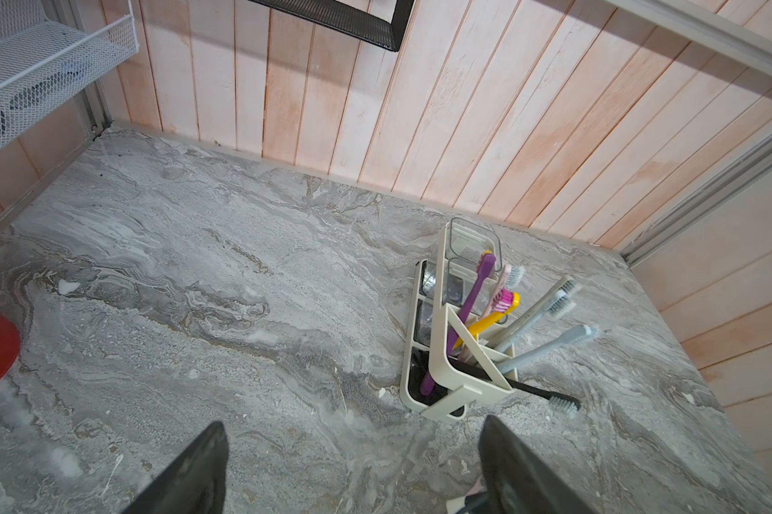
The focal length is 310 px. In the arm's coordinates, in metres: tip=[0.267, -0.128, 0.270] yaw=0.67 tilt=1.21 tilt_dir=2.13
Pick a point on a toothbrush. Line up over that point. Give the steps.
Toothbrush: at (487, 260)
Spot straight below the gripper: (278, 506)
Gap right in the image ≈ 0.162 m
Gap up in the image ≈ 0.174 m
Image right, in the arm's axes = (cos(yaw), sin(yaw)) = (cos(0.67), sin(0.67)) = (0.784, 0.621)
Image up, in the arm's axes = (-sin(yaw), cos(yaw)) = (-0.621, 0.784)
Move = gap right × image right + gap up × image up = 0.162 × (0.784, 0.621) + 0.174 × (-0.621, 0.784) = (0.019, 0.237) m
Goal = tip + move = (0.267, -0.128) + (0.019, 0.237) = (0.286, 0.109) m
Length of the move = √(0.019² + 0.237²) = 0.238 m
Lined up already (within 0.02 m)? 0.238 ≥ 0.02, so no
